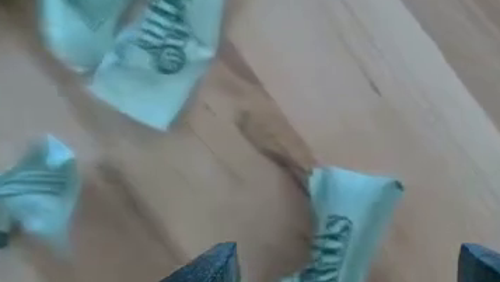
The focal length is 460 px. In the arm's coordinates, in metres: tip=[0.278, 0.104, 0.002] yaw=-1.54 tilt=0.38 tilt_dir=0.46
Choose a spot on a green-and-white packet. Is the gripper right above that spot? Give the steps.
Green-and-white packet: at (318, 272)
Going straight down, the gripper lands at: (359, 256)
Offset right in the picture ≈ -0.010 m
Offset up in the picture ≈ -0.005 m
Picture right, in the arm's axes = (cos(yaw), sin(yaw)) = (cos(-1.54), sin(-1.54)) = (0.031, -1.000)
Picture up, in the arm's axes = (-sin(yaw), cos(yaw)) = (1.000, 0.031)
Move = offset right · picture right + offset up · picture up = -0.010 · (0.031, -1.000) + (-0.005) · (1.000, 0.031) = (-0.005, 0.010) m
Goal = tip + move = (0.278, 0.104) + (-0.005, 0.010) = (0.273, 0.114) m
Length of the move = √((-0.005)² + 0.010²) = 0.011 m
Lined up (within 0.02 m)? 0.011 < 0.02, so yes
